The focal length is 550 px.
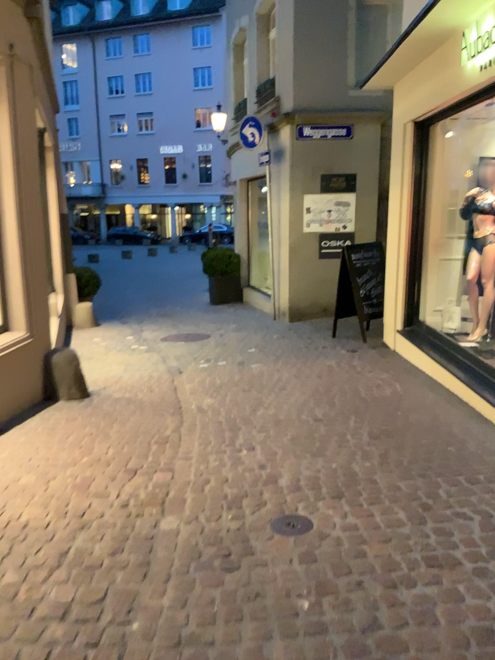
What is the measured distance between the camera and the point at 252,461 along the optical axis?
11.3ft

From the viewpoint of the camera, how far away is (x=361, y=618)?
1.96m

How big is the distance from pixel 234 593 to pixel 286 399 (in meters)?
2.57

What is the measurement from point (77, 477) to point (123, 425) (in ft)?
3.08

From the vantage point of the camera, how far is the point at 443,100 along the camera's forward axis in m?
4.55

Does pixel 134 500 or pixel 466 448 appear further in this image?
pixel 466 448

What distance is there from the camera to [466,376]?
185 inches

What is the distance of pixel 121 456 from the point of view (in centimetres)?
355

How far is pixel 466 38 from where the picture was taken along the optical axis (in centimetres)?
395

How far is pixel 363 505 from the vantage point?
2797 millimetres

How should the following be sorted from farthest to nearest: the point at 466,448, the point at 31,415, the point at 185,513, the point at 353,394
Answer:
the point at 353,394
the point at 31,415
the point at 466,448
the point at 185,513

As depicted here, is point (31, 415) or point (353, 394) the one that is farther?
point (353, 394)

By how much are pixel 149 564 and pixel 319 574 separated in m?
0.72

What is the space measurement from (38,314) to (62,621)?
3083 mm

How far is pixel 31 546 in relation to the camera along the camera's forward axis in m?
2.47

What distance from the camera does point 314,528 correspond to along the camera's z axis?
2.59 m

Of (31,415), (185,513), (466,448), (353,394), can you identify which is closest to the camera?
(185,513)

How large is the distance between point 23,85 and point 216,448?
3.27 meters

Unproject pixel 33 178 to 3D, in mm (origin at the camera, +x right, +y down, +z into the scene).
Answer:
(-1760, -1197, 4559)

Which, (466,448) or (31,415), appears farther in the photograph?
(31,415)

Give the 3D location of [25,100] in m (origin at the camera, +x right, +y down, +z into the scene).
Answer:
(-1.79, -1.80, 4.47)

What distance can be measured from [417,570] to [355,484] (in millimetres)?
819

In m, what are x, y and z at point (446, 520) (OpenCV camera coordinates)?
(0.94, 0.94, 2.60)
